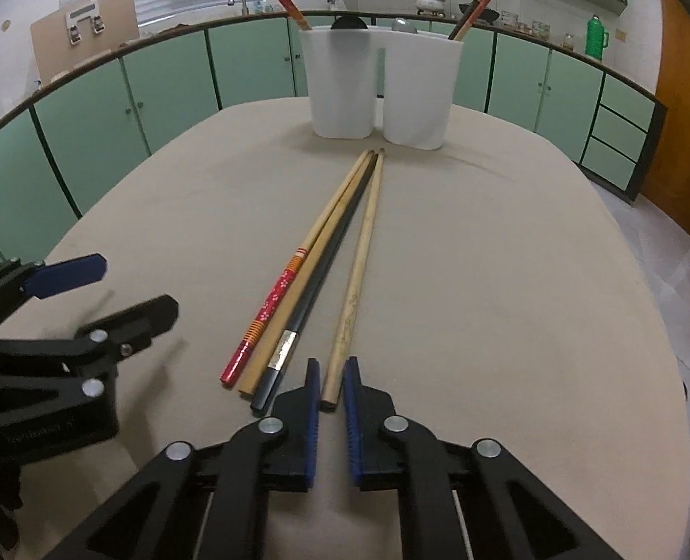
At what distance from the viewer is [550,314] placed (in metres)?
0.142

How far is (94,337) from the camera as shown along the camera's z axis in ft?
0.252

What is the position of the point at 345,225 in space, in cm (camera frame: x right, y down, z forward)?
(0.0, -3.5, 18.9)

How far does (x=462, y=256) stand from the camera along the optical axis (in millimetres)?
173

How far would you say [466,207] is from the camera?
0.208m

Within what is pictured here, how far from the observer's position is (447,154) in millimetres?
271

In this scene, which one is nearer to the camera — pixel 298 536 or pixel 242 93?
pixel 298 536

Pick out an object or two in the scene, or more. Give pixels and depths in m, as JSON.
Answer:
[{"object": "pale chopstick", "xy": [356, 289], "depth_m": 0.155}, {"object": "counter", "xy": [502, 275], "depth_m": 0.162}]

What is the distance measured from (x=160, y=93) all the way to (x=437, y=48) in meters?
1.387

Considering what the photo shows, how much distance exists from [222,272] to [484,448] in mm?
158

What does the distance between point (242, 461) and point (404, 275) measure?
12.7cm

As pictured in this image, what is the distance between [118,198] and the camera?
0.819ft

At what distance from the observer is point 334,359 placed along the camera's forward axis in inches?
5.02

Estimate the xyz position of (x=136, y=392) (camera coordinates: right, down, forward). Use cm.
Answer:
(-10.2, 5.5, 11.5)

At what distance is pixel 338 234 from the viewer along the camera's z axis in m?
0.182

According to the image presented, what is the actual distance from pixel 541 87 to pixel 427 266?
204.7 cm

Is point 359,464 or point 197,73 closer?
point 359,464

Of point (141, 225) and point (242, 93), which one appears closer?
point (141, 225)
